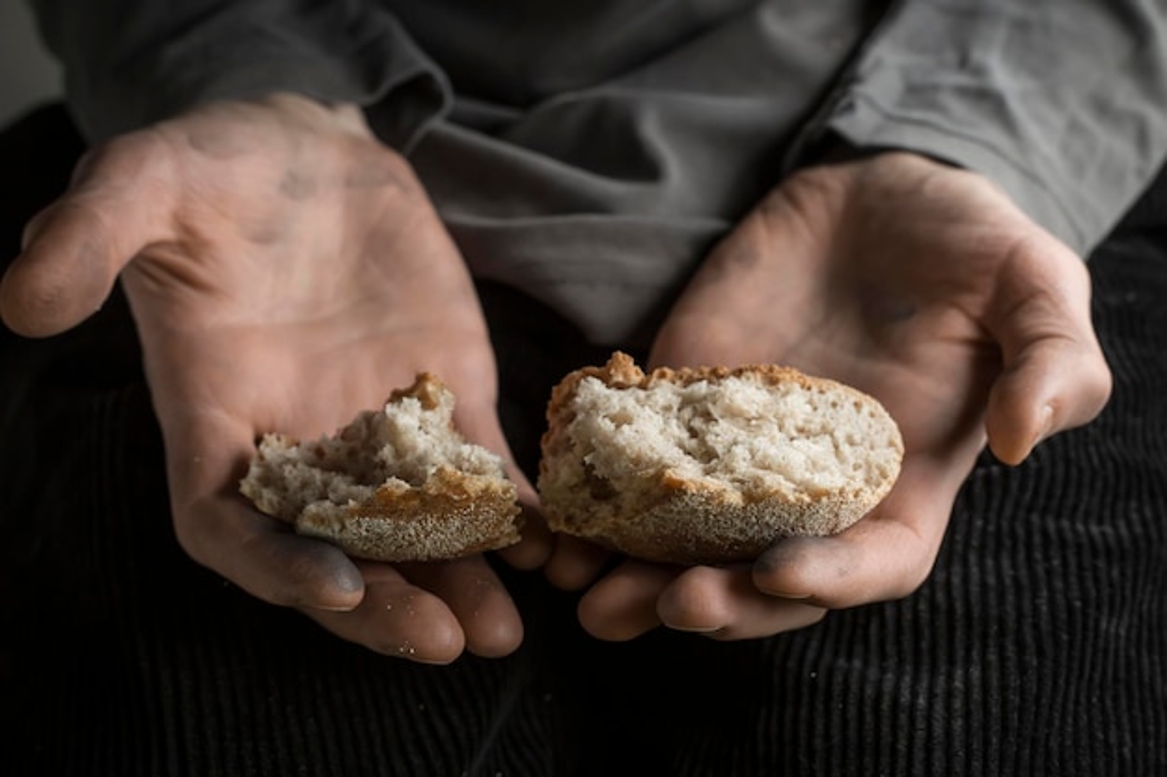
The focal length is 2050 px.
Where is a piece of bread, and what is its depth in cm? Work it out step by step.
Position in the image: (711, 457)
Opposite edges: (543, 461), (901, 457)
Size in the image = sqrt((901 - 543)^2 + (461 - 457)^2) = 358 px
Actual size: about 9.2 cm
Distance = focal length * actual size / size in the image = 2050 * 9.2 / 358 = 52.7 cm
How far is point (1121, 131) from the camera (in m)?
0.681
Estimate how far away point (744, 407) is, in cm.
52.8
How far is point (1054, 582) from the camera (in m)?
0.565
